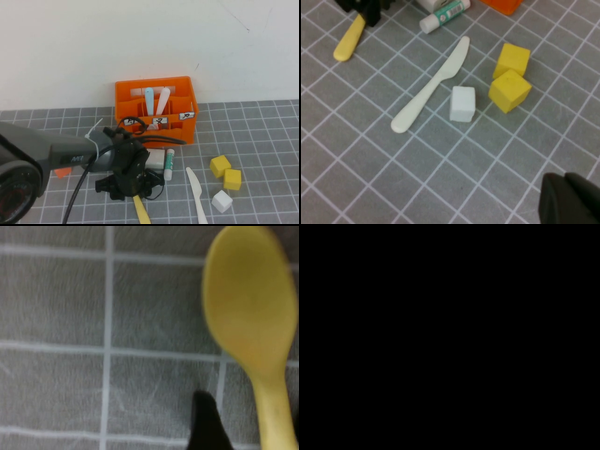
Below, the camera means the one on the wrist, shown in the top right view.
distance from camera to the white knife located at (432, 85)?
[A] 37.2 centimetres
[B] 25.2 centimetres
[A] 37.2 centimetres
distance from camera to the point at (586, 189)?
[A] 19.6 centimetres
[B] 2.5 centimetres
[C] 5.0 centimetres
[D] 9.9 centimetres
[D] 9.9 centimetres
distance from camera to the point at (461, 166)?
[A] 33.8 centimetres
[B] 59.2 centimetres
[A] 33.8 centimetres
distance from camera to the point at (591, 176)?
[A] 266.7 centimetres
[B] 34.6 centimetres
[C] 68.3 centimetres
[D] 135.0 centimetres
[B] 34.6 centimetres
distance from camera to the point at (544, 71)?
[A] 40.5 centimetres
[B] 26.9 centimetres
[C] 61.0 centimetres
[A] 40.5 centimetres
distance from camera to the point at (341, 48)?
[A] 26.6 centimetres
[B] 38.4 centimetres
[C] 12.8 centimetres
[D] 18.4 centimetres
[B] 38.4 centimetres
